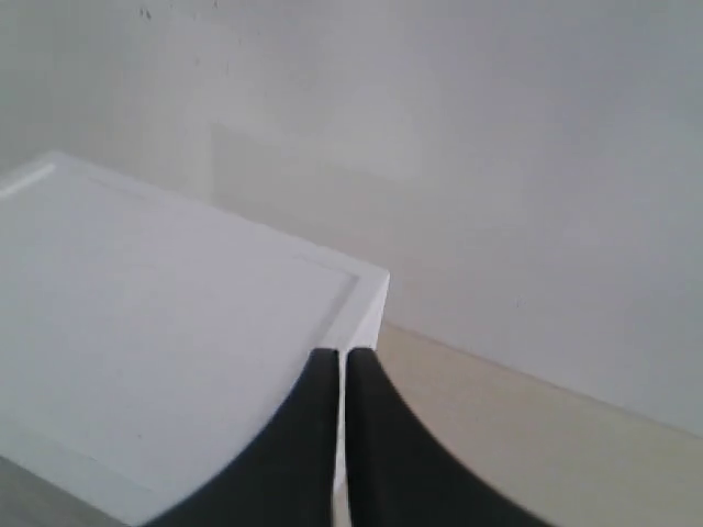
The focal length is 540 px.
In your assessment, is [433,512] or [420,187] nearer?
[433,512]

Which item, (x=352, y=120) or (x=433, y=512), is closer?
(x=433, y=512)

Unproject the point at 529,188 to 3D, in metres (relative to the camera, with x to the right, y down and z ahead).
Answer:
(0.180, -0.052, 0.545)

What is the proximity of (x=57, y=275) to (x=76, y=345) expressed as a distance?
0.083 metres

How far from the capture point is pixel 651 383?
0.615 meters

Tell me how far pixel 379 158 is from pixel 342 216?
0.096 m

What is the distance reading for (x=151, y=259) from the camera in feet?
1.443

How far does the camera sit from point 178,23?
59.3 centimetres

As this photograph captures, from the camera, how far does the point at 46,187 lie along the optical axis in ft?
1.651

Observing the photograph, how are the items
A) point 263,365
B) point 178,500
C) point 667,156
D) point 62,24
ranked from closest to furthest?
point 178,500 → point 263,365 → point 667,156 → point 62,24

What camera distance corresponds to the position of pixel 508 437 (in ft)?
2.008

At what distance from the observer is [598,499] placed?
56.1 cm

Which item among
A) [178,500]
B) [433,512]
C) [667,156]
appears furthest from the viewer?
[667,156]

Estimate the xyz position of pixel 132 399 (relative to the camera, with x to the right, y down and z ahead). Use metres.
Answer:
(-0.131, 0.096, 0.327)

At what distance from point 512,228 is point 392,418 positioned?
0.520 meters

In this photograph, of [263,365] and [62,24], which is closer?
[263,365]

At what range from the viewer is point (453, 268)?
2.073 ft

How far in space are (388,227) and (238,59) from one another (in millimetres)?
250

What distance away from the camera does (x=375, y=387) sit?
96mm

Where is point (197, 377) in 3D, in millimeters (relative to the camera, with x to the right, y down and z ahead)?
(-98, 88, 347)

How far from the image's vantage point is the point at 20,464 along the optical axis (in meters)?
0.286

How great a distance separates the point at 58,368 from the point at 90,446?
66 mm

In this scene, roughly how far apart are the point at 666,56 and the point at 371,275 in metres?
0.297
